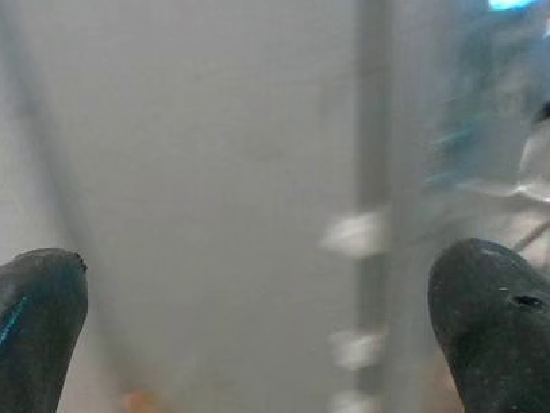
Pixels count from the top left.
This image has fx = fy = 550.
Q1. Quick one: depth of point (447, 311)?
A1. 98 millimeters.

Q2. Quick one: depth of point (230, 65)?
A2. 397 millimeters.

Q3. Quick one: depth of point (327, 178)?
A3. 396 millimeters.

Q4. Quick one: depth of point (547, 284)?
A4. 81 millimeters.

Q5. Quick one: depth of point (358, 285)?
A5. 431 millimeters.

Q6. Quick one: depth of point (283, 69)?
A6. 373 millimeters.

